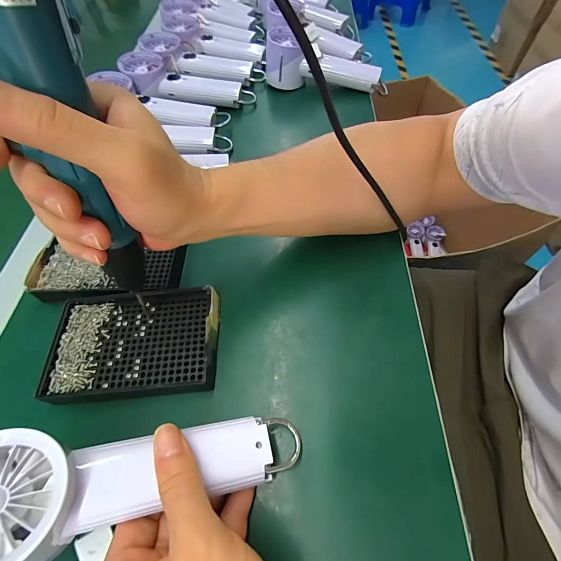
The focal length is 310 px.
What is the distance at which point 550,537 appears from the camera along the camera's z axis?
0.982 ft

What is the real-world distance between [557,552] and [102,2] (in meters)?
2.94

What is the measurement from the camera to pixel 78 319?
0.911 ft

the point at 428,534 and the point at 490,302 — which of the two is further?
the point at 490,302

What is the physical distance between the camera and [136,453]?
0.18 metres

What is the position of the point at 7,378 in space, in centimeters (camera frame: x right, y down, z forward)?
(-24.0, 8.6, 26.9)

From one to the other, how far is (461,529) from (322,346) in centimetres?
14.8

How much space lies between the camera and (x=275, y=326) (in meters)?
0.28

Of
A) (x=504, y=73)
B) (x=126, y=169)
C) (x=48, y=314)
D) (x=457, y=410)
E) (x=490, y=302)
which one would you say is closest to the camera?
(x=126, y=169)

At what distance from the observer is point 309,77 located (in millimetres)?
478

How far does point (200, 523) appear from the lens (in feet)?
0.47

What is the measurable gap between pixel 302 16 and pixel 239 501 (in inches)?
25.72

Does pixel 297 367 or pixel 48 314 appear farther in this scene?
pixel 48 314

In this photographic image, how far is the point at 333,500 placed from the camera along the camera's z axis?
21.4cm

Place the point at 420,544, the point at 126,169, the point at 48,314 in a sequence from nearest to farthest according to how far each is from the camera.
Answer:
the point at 126,169
the point at 420,544
the point at 48,314

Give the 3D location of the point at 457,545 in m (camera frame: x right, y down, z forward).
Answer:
(0.111, 0.165, 0.191)

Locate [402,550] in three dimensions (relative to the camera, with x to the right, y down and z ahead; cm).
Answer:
(7.7, 17.1, 19.4)

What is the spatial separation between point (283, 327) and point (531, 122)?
23.3 centimetres

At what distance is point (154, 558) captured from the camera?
160 mm

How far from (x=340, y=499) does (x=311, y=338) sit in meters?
0.12

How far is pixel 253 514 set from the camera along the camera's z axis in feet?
0.68

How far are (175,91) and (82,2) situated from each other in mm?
1058

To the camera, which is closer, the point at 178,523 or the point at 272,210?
the point at 178,523
